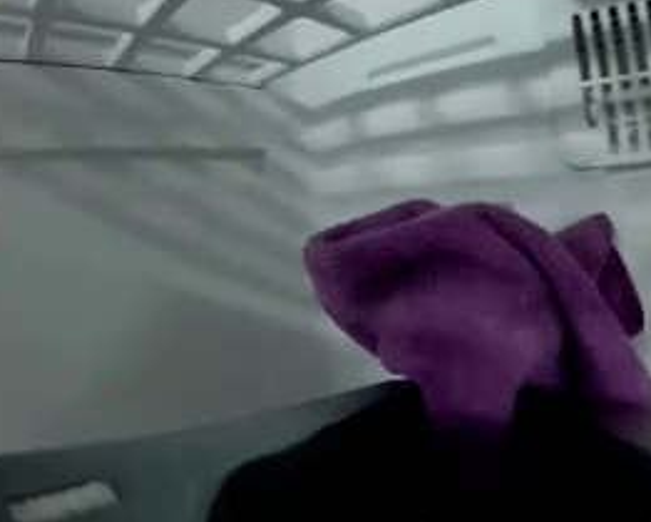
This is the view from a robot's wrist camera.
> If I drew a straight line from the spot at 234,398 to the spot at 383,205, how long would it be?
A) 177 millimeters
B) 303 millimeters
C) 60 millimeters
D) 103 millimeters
D) 103 millimeters
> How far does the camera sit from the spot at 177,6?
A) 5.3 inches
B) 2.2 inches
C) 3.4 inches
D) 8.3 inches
C) 3.4 inches
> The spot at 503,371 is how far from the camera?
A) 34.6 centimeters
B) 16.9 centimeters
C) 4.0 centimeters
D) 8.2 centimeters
D) 8.2 centimeters
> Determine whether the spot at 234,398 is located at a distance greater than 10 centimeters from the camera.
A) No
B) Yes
B) Yes
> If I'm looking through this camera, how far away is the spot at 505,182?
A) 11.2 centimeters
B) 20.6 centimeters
A) 11.2 centimeters
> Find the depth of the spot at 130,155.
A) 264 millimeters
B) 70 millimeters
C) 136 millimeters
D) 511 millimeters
C) 136 millimeters
